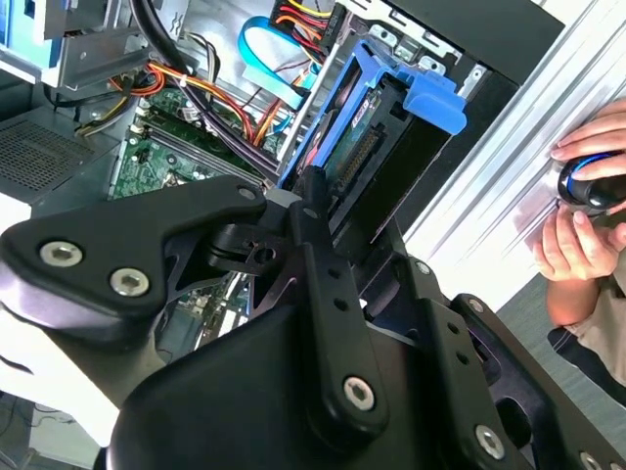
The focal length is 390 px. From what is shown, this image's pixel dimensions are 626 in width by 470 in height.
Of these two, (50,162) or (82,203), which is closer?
(50,162)

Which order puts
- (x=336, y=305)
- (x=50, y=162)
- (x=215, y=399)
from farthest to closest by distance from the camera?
(x=50, y=162), (x=336, y=305), (x=215, y=399)

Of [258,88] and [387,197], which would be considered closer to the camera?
[387,197]

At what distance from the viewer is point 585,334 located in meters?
0.56

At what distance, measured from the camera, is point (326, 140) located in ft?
0.51

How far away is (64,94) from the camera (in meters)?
0.40

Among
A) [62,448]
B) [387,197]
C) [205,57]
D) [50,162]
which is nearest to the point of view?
[387,197]

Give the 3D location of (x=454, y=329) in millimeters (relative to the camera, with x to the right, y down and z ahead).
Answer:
(35, 24, 96)

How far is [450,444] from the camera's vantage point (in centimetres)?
6.7

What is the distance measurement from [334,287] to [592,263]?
17.55 inches

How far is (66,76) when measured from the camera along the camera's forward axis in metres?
0.25

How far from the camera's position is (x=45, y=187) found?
1.058 feet

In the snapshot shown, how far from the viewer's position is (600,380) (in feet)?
1.82

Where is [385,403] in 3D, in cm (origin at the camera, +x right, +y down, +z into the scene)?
(1.3, 2.9, 6.6)

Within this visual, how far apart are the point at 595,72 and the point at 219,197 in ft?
1.41

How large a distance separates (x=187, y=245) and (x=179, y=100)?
1.122 feet

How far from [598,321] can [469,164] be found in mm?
330

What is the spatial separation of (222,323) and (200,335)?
0.128ft

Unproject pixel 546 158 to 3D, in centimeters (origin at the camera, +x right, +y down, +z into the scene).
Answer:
(25.5, -8.1, 41.8)

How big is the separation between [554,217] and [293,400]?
0.47m

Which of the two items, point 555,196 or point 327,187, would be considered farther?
point 555,196

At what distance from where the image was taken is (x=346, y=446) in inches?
2.42

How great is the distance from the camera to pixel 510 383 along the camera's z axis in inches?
3.90
